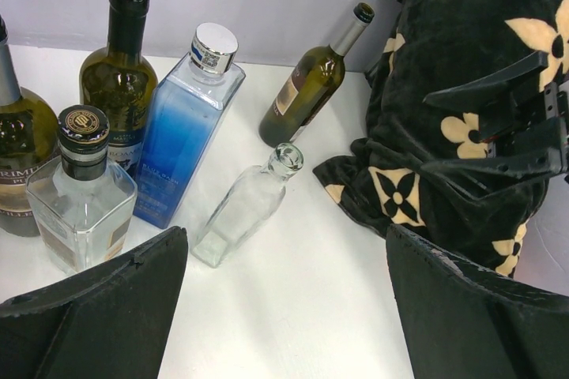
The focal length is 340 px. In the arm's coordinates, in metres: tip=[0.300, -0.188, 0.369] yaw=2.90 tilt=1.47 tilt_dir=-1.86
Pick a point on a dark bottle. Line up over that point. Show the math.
Dark bottle: pixel (118, 76)
Where the gripper would land: (158, 346)
Gap right in the image ≈ -0.109 m
Gap up in the image ≈ 0.203 m
Image right, in the arm's axes = (cos(yaw), sin(yaw)) = (cos(2.90), sin(2.90)) = (-0.971, 0.239)
Image up, in the arm's axes = (-sin(yaw), cos(yaw)) = (-0.239, -0.971)
Move = gap right × image right + gap up × image up = -0.109 × (-0.971, 0.239) + 0.203 × (-0.239, -0.971) = (0.057, -0.223) m
Goal = tip + move = (0.300, -0.188) + (0.057, -0.223) = (0.357, -0.411) m
Length of the move = √(0.057² + (-0.223)²) = 0.230 m
Lined up before moving (within 0.02 m)? 0.230 ≥ 0.02, so no
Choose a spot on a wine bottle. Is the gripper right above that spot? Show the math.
Wine bottle: pixel (310, 86)
Where the gripper would land: (158, 346)
Gap right in the image ≈ 0.132 m
Gap up in the image ≈ 0.355 m
Image right, in the arm's axes = (cos(yaw), sin(yaw)) = (cos(2.90), sin(2.90)) = (-0.971, 0.239)
Image up, in the arm's axes = (-sin(yaw), cos(yaw)) = (-0.239, -0.971)
Move = gap right × image right + gap up × image up = 0.132 × (-0.971, 0.239) + 0.355 × (-0.239, -0.971) = (-0.213, -0.313) m
Goal = tip + move = (0.300, -0.188) + (-0.213, -0.313) = (0.087, -0.501) m
Length of the move = √((-0.213)² + (-0.313)²) = 0.379 m
Lined up (within 0.02 m)? 0.379 ≥ 0.02, so no
